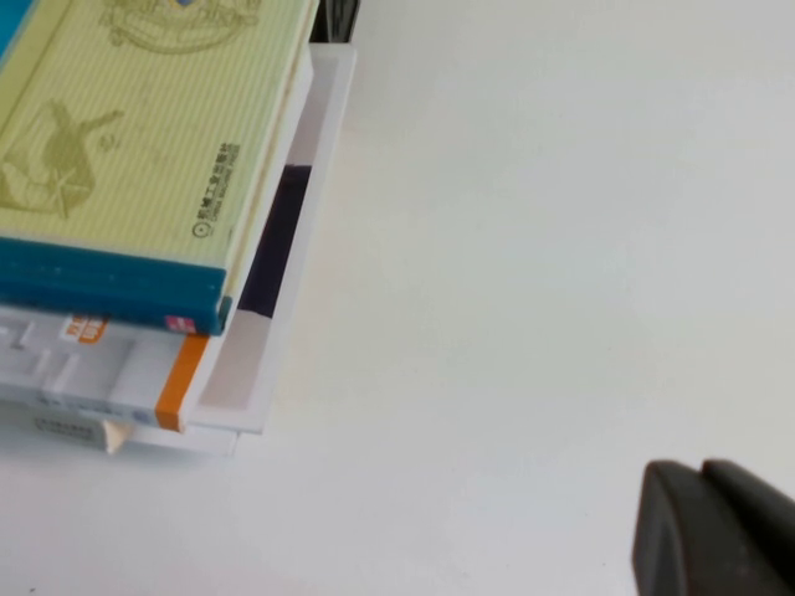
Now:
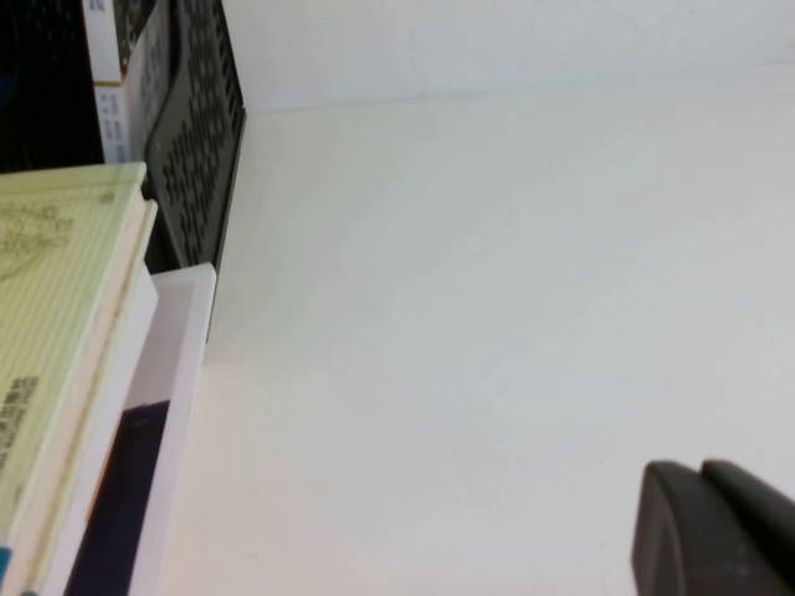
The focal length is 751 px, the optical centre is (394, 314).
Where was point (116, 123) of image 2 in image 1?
out of view
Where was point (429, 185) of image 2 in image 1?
out of view
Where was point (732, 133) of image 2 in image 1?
out of view
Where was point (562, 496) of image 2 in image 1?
[593, 305]
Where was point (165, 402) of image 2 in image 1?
[308, 167]
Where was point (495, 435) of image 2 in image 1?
[555, 245]
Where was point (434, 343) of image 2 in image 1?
[525, 153]
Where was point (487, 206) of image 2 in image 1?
[609, 23]
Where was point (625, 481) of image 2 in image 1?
[646, 305]
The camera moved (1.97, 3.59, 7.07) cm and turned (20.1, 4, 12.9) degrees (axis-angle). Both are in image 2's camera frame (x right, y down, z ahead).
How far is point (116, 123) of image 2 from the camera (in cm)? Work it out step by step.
In image 1: out of view, so can't triangulate
Depth ~ 35.9 cm
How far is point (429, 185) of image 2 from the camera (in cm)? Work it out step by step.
In image 1: out of view, so can't triangulate
Depth ~ 47.3 cm
